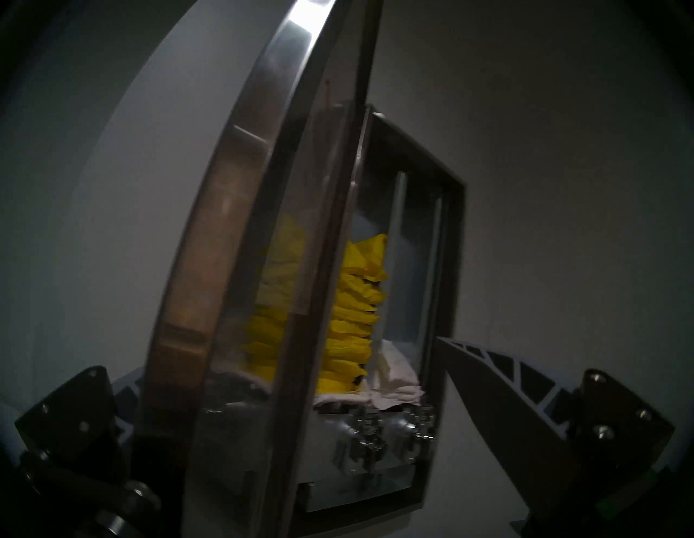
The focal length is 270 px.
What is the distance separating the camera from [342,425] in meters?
0.358

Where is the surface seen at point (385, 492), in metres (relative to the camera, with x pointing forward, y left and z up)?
(0.385, -0.065, -0.363)

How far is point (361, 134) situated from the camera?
38.6cm

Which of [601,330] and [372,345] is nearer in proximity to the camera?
[372,345]

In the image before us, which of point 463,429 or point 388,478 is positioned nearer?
point 388,478

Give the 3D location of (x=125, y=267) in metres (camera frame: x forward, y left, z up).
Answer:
(0.208, 0.195, 0.003)

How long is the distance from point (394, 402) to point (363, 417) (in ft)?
0.206

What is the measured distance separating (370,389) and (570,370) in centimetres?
48.2

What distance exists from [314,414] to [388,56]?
0.710 metres

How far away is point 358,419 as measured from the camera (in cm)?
36.5

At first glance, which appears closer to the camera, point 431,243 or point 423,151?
point 423,151

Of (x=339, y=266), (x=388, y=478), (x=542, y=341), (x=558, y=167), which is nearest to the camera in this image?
(x=339, y=266)

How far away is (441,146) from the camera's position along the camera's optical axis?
617mm

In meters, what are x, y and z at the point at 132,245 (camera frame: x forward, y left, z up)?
(0.212, 0.191, 0.022)

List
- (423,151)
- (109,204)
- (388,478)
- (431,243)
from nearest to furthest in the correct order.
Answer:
(109,204) < (388,478) < (423,151) < (431,243)

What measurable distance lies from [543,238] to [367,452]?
65.2cm

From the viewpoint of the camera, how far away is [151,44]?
8.10 inches

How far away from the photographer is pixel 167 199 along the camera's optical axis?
232 mm

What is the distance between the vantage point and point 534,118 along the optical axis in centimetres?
70.1

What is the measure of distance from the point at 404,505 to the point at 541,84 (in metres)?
1.174

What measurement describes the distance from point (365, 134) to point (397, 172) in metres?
0.158

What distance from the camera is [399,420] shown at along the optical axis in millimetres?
419

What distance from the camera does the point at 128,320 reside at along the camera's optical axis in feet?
0.681
